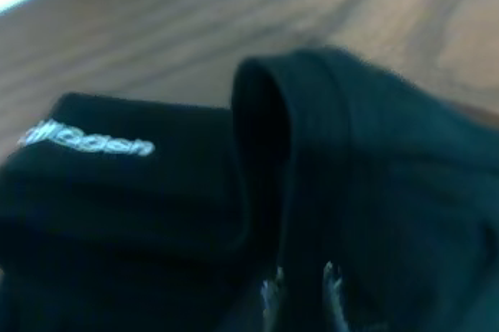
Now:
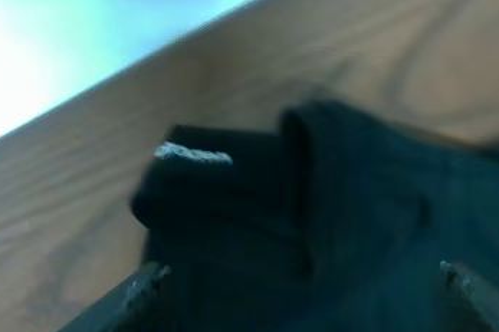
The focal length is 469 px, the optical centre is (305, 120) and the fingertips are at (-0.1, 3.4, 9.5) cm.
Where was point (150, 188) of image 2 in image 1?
out of view
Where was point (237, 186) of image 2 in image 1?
[160, 197]
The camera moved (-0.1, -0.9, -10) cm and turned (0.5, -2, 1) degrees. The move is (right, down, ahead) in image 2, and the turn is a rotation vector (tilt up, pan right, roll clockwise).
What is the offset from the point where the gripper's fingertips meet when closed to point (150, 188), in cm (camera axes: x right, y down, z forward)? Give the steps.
In image 1: out of view, so can't triangulate
Depth by eye ≈ 22.5 cm
Right of the camera = (x - centre x) * depth / focal length = (150 - 305) * 22.5 / 469 = -7.4 cm
Down from the camera = (y - centre y) * depth / focal length = (188 - 120) * 22.5 / 469 = 3.3 cm
From the fingertips = (right, down, depth) - fingertips = (-7.4, 3.3, 22.5) - (-0.1, 3.4, 9.5) = (-7.3, -0.1, 13.0) cm
Between the fingers? no
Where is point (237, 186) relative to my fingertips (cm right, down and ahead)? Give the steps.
In image 1: (160, 197)
Lens distortion: small
Without the rotation = (160, 197) rotated by (-0.5, 2, -1) degrees = (179, 203)
Shift in x = 179 - 237 = -58 px
Pixels from centre = 179 - 305 = -126 px
Depth = (focal length * move right - pixels from centre * move ahead) / shift = (469 * (-0.1) - (-126) * (-10)) / (-58) = (-46.9 - 1260) / (-58) = -1306.9 / (-58) = 22.5 cm
Right of the camera = (x - centre x) * depth / focal length = (237 - 305) * 22.5 / 469 = -3.3 cm
Down from the camera = (y - centre y) * depth / focal length = (186 - 120) * 22.5 / 469 = 3.2 cm
From the fingertips = (right, down, depth) - fingertips = (-3.3, 3.2, 22.5) - (-0.1, 3.4, 9.5) = (-3.2, -0.2, 13.0) cm
Between the fingers? no
